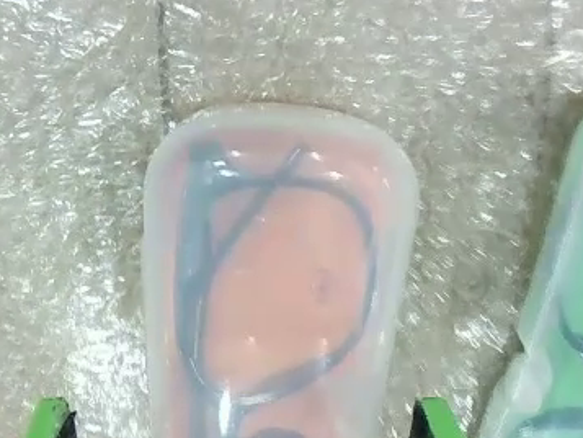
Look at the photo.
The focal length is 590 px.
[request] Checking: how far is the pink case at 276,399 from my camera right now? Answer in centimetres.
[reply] 17.1 cm
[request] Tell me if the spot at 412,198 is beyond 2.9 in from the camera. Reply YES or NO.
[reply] YES
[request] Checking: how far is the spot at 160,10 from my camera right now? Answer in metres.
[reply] 0.136 m
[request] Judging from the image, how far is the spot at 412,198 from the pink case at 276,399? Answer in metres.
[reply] 0.072 m
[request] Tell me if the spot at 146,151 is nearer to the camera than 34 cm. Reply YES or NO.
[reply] YES
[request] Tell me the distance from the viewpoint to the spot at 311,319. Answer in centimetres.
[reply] 16.2 cm
